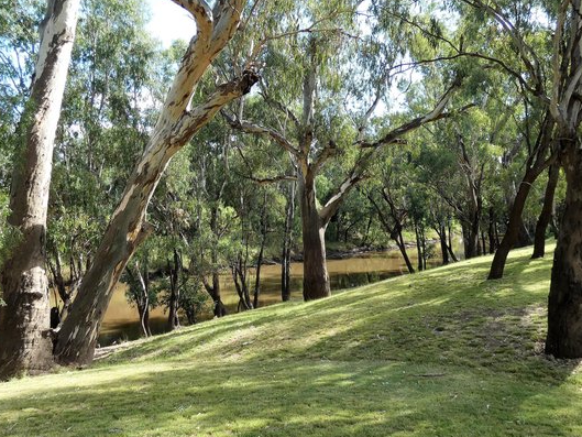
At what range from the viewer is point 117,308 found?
2780cm

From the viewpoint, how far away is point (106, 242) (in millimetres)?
8430

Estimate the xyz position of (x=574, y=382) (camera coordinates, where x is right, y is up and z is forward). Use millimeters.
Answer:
(3259, -1874, 5740)

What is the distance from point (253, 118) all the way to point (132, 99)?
4.56m

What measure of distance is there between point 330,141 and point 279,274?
2501 centimetres

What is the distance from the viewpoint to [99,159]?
16723mm

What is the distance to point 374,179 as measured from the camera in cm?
1930

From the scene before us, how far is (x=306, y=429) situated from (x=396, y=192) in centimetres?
2298

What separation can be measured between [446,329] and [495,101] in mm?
11501

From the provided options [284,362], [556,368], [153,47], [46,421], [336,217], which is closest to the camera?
[46,421]

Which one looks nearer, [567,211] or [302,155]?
[567,211]

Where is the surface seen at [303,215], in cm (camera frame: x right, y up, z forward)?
(38, 12, 1540)

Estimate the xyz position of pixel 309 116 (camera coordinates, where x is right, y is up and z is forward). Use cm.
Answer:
(57, 312, 1465)

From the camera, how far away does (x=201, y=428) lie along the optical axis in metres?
3.84

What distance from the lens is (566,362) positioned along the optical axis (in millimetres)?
6251

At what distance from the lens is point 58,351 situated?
27.9ft

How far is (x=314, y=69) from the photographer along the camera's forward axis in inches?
547

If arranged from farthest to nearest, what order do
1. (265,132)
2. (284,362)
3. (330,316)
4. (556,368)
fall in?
(265,132) > (330,316) > (284,362) > (556,368)

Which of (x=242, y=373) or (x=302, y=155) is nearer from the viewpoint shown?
(x=242, y=373)

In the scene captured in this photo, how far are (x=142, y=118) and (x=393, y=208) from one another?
12290 millimetres

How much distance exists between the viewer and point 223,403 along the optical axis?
15.1 feet

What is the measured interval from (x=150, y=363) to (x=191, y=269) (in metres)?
9.59
